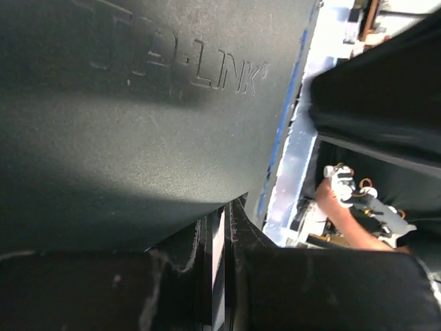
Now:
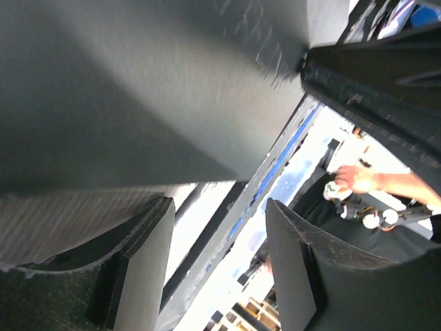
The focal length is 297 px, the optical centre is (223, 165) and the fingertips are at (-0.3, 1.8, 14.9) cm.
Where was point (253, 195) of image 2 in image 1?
[267, 168]
